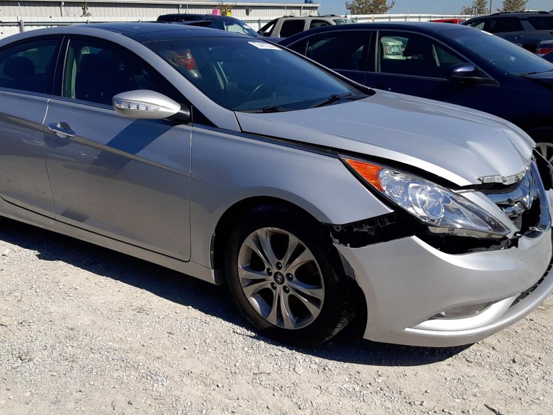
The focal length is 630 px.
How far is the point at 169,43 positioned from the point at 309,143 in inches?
54.1

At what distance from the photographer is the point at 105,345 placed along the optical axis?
331cm

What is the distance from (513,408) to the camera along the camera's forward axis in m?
2.84

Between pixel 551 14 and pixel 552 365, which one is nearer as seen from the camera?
pixel 552 365

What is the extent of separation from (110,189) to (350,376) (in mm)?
1788

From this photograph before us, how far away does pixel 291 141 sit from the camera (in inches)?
126

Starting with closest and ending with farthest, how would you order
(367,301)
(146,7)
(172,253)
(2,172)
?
(367,301) < (172,253) < (2,172) < (146,7)

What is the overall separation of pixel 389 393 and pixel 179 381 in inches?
39.1

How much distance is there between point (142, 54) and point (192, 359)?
1.84 m

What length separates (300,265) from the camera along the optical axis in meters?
3.12

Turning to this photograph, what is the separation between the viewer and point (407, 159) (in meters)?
2.98

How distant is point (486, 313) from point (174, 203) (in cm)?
171

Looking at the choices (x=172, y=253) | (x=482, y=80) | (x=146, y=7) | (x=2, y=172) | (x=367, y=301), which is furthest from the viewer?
(x=146, y=7)

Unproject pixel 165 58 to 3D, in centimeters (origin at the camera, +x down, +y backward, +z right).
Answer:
(-90, -374, -67)

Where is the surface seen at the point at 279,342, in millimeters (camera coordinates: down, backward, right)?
(713, -3343, 17)

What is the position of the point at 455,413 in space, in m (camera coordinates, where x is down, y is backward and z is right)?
(0.90, -2.81, 0.78)

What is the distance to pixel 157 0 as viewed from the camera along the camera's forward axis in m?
45.5

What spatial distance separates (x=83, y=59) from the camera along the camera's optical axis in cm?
410

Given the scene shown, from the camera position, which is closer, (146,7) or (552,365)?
(552,365)

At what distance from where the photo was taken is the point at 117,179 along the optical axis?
12.2 ft

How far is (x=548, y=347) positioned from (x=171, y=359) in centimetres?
195

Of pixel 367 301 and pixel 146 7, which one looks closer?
pixel 367 301

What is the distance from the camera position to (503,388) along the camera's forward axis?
2.99m
